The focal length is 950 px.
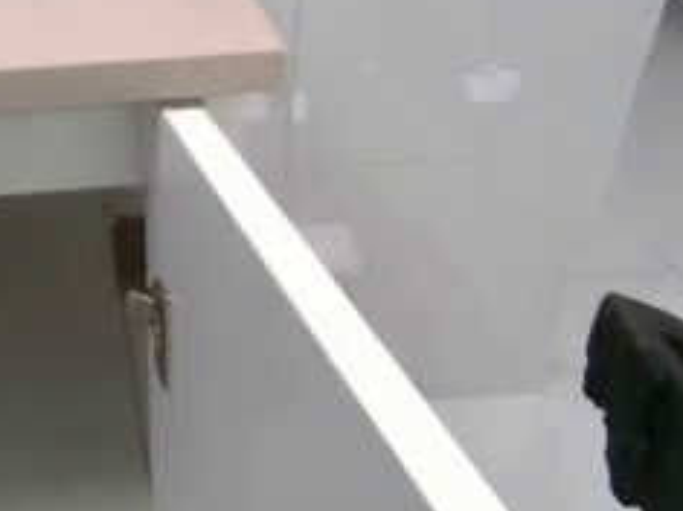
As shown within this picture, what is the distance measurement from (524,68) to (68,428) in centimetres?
68.3

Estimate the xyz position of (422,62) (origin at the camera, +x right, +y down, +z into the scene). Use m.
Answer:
(0.080, -0.205, 1.077)

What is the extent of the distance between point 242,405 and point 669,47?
1.842m

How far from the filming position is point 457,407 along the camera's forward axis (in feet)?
4.062

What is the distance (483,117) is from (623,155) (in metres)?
0.643

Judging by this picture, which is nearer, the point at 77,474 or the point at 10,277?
the point at 77,474

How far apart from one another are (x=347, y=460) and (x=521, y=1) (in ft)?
2.883

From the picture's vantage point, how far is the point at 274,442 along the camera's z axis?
31.6 centimetres

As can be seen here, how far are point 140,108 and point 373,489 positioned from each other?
19.8 cm

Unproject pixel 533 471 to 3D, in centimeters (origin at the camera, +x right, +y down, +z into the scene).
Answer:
(22.2, 26.2, 117.4)

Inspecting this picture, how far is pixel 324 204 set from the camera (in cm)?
115.4

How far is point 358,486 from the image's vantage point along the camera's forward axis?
0.854ft

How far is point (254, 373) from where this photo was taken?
1.047ft

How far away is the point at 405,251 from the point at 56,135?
86.9 cm

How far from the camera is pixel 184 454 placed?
43.7 centimetres

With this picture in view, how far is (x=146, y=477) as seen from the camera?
631 mm

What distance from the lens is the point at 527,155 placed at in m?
1.189

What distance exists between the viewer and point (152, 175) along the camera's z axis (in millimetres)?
397

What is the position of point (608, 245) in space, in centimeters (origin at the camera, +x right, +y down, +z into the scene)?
(39.1, -0.9, 153.6)
